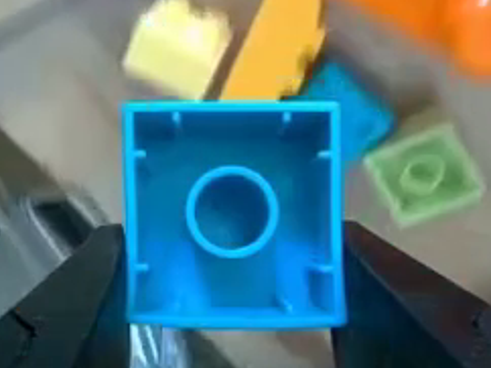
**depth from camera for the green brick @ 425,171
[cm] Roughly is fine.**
24cm or so.

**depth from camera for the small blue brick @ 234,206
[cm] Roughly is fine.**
10cm or so.

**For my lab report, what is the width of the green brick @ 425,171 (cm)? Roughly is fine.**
3cm or so.

